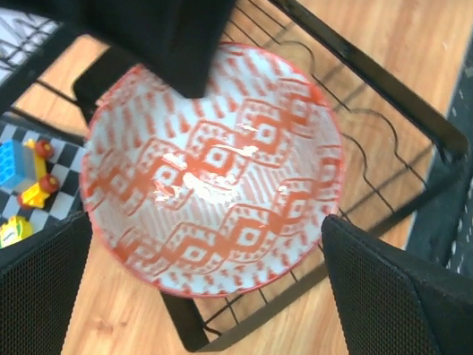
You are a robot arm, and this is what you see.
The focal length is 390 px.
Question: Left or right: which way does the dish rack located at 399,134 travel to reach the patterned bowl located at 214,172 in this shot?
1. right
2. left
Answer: 2. left

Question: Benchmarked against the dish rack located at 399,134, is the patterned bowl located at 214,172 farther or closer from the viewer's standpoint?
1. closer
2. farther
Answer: 1. closer

